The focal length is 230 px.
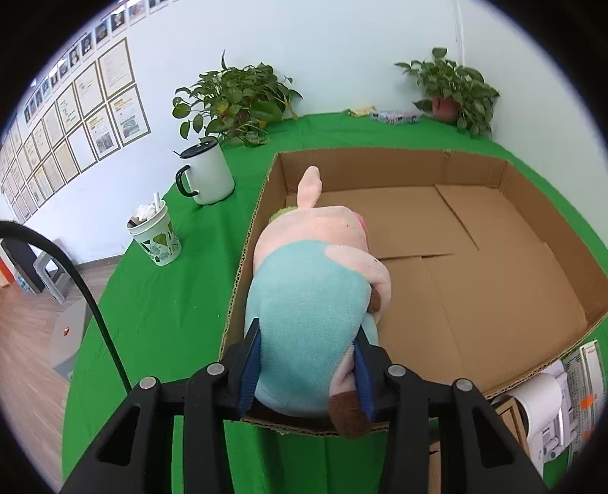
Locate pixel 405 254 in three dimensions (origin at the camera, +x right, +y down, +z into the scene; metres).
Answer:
(0.117, -0.008, 0.256)

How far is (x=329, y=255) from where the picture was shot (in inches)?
5.25

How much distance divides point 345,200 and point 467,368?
28.5cm

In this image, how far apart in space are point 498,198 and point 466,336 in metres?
0.325

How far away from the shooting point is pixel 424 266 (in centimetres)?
23.9

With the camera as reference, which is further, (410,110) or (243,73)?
(410,110)

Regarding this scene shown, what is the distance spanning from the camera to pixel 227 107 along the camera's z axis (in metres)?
0.654

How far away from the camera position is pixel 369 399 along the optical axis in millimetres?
68

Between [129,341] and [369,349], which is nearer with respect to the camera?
[369,349]

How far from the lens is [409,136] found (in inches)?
23.58

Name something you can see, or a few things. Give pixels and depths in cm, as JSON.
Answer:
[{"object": "white mug", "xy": [205, 175], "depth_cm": 37.0}, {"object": "paper cup", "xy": [153, 236], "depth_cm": 26.9}, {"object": "large open cardboard box", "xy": [474, 167], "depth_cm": 32.4}, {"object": "plush pig", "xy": [315, 304], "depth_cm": 11.2}]

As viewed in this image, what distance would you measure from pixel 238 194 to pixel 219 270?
0.661ft

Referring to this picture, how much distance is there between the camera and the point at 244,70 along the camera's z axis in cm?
70.5

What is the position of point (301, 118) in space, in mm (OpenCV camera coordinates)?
(-21, -630, 882)

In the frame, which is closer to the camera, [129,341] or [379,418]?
[379,418]

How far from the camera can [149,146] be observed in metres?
0.974

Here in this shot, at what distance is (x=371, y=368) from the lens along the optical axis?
0.079m

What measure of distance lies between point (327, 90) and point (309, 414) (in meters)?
1.146
